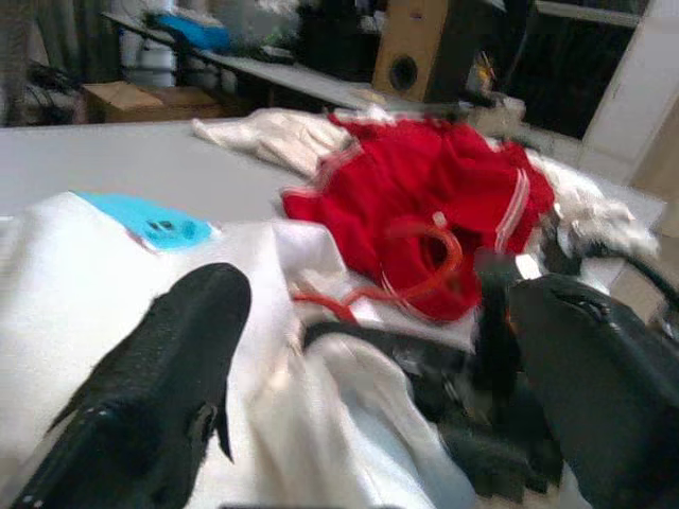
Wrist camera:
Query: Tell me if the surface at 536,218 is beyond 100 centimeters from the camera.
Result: nope
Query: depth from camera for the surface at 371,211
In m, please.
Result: 0.494 meters
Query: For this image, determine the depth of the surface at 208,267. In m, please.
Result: 0.094 meters
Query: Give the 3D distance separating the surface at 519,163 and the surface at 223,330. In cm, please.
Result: 52.7 centimeters
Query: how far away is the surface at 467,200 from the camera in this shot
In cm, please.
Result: 44.0 centimeters
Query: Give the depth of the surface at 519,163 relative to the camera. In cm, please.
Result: 53.6 centimeters
